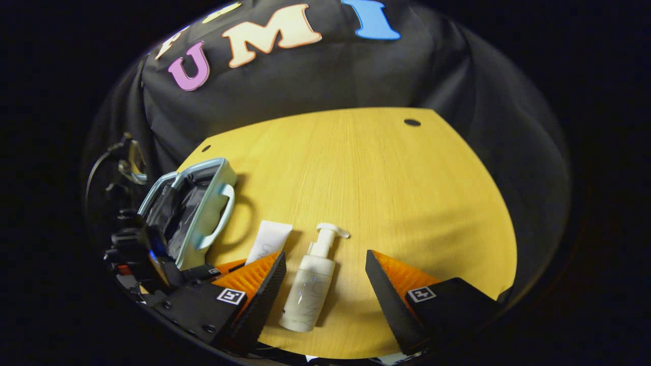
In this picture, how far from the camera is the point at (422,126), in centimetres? 39.5 cm
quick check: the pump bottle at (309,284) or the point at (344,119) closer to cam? the pump bottle at (309,284)
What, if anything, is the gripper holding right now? The gripper isn't holding anything; its jaws are open.
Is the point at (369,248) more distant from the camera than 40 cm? no
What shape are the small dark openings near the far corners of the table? Round or oval
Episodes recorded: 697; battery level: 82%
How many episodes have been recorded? 697 episodes
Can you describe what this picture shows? A fisheye view shows an open gripper with orange and black jaws over a wooden table with a white pump bottle, a white tube and an open pale blue case, with colorful letters on a dark cloth behind.
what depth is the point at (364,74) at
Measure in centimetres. 43.6 cm
